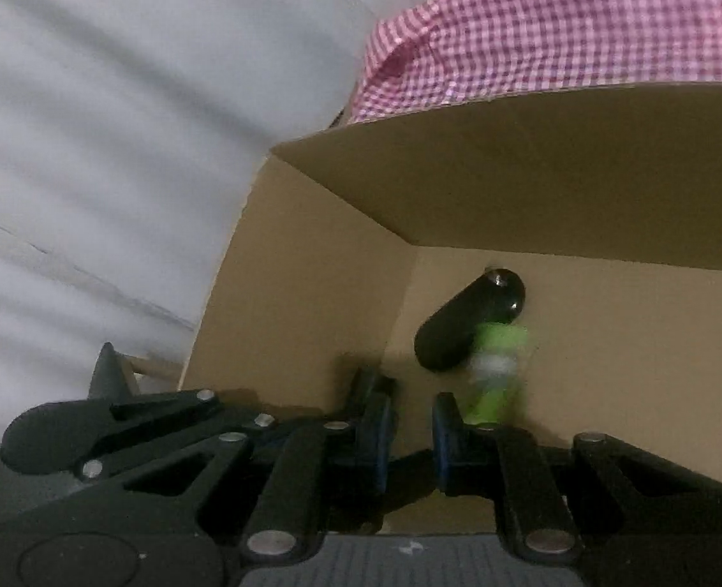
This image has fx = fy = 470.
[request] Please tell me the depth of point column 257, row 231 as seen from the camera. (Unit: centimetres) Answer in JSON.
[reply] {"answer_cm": 20.6}
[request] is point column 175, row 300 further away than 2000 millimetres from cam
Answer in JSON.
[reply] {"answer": false}
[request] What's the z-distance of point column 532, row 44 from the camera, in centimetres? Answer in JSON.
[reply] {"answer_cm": 25.6}
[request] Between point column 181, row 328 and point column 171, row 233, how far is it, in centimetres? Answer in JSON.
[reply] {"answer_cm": 22.4}
